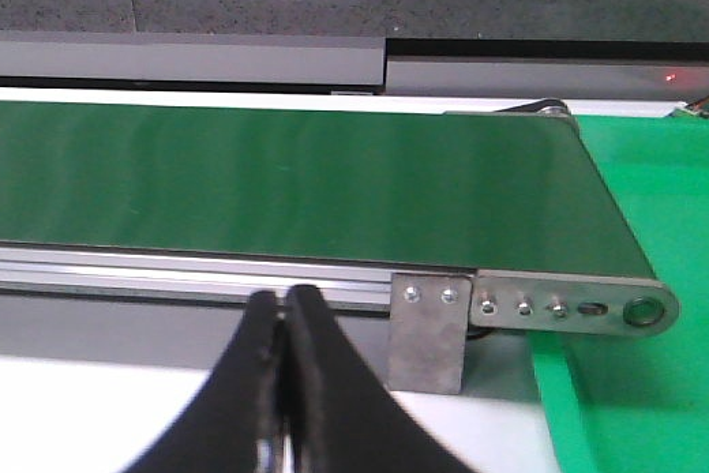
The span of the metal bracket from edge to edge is 1.3 inches.
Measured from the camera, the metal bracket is 11.6 inches away.
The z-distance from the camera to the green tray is 12.1 inches.
